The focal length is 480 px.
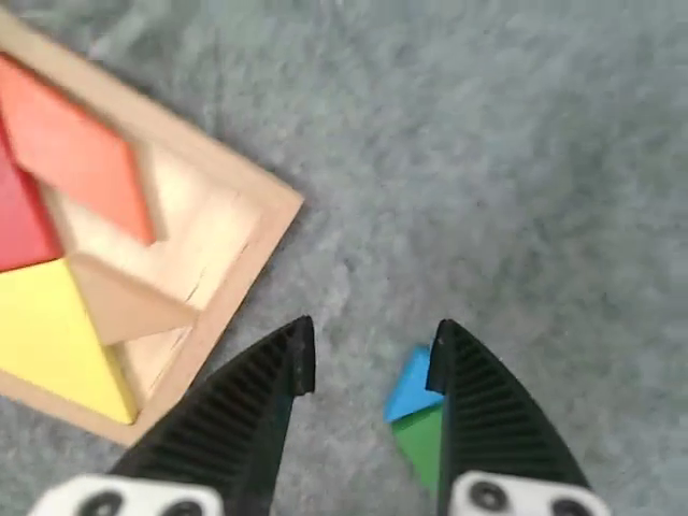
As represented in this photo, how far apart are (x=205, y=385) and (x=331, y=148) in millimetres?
107

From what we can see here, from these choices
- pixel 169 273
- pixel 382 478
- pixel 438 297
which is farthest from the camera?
pixel 382 478

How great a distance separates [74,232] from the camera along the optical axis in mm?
173

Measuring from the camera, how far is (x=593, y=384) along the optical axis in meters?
0.23

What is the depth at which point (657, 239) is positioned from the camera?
0.21 meters

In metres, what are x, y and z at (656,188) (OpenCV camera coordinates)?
(0.126, -0.029, 0.203)

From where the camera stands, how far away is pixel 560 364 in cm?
22.1

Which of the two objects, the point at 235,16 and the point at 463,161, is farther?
the point at 463,161

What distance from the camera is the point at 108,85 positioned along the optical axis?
0.514ft

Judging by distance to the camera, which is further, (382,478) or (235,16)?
(382,478)

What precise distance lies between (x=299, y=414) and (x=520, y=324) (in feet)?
0.34

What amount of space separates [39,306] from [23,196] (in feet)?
0.13

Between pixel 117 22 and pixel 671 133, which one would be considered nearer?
pixel 117 22

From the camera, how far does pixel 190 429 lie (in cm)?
8.8

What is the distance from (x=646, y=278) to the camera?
0.704ft

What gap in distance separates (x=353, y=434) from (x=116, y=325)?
10.9 centimetres

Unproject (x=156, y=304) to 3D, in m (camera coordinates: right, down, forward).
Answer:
(-0.074, 0.017, 0.181)

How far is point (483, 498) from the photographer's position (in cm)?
7.3

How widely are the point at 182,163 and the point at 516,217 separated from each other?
13.0cm

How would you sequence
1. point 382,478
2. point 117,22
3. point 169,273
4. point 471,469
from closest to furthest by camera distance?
1. point 471,469
2. point 117,22
3. point 169,273
4. point 382,478

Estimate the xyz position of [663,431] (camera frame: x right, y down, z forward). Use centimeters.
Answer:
(15.3, 8.6, 23.9)

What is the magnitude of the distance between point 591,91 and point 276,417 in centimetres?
17.0

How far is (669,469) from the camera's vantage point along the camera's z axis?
0.25m
